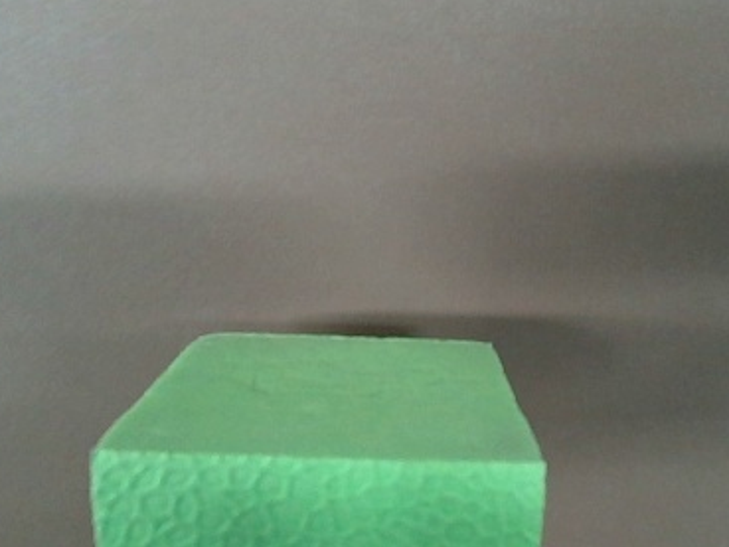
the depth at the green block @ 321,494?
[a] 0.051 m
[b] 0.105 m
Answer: b
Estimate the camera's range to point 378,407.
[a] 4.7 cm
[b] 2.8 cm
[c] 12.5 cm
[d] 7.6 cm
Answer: c
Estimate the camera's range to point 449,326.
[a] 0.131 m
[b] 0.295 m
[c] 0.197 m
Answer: c
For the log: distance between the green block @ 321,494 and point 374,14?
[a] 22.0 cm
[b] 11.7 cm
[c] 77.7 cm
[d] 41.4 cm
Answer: b
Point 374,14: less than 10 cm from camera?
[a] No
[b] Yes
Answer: a
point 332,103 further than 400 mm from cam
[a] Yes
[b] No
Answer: b
